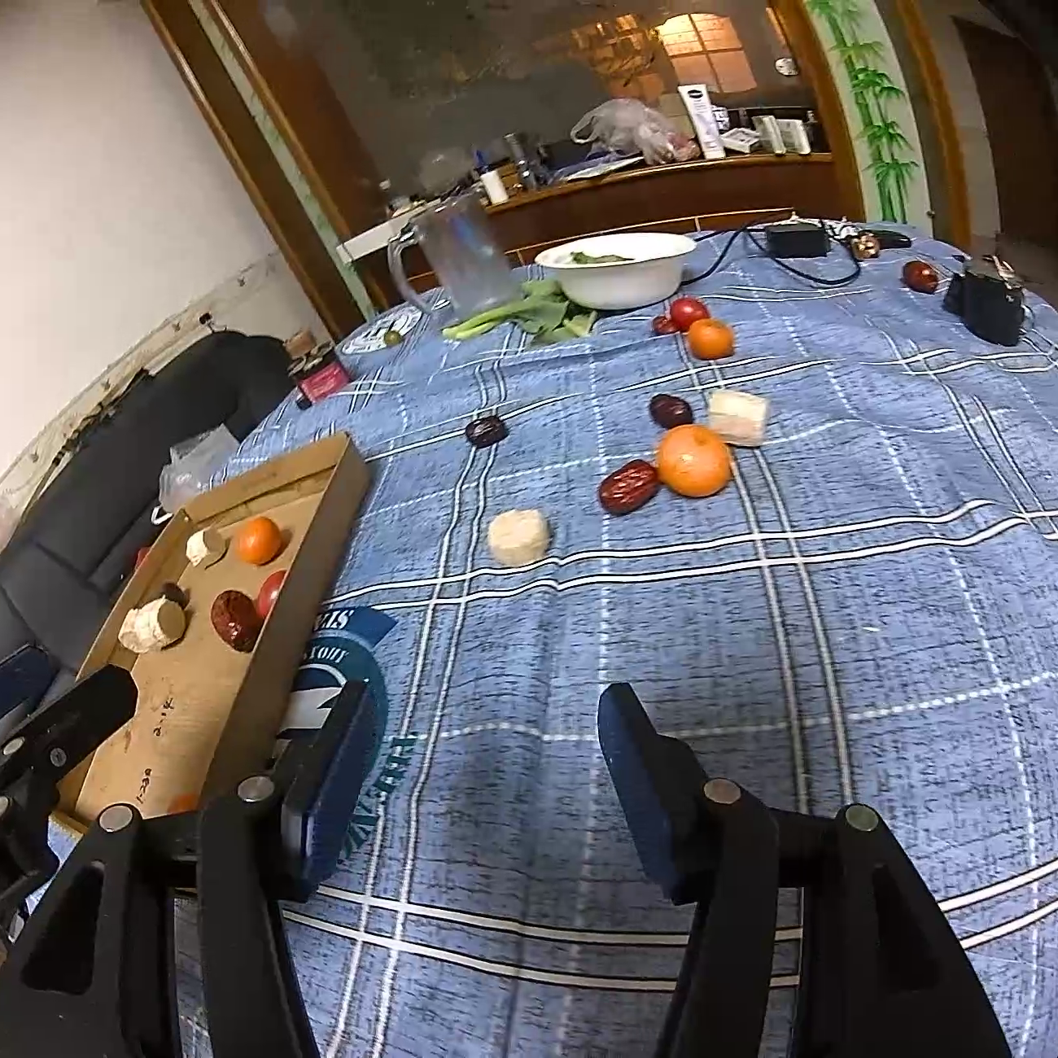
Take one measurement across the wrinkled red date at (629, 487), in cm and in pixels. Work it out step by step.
True size ≈ 3.2 cm
Edges: (601, 506), (656, 470)
Apparent size = √((656 − 601)² + (506 − 470)²) = 66 px
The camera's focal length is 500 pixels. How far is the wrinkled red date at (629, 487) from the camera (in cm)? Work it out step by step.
Depth = focal length × true size ÷ apparent size = 500 × 3.2 ÷ 66 = 24.2 cm
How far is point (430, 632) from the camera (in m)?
0.229
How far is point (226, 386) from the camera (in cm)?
116.6
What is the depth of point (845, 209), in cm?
56.4
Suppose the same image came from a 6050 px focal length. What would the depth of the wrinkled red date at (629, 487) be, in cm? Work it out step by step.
Depth = focal length × true size ÷ apparent size = 6050 × 3.2 ÷ 66 = 293.3 cm
